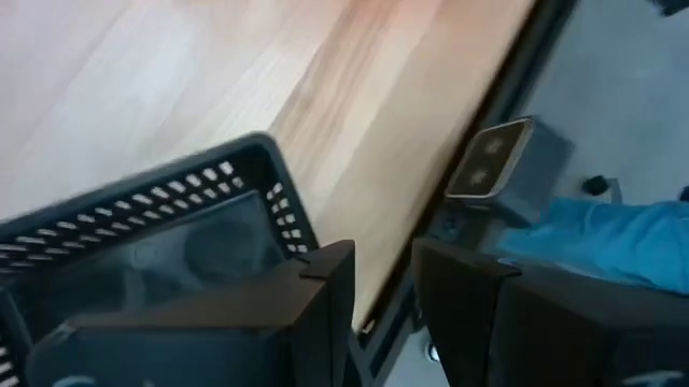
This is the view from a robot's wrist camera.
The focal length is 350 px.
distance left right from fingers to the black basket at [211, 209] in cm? 8.4 cm to the left
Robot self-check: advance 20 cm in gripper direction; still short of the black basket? no
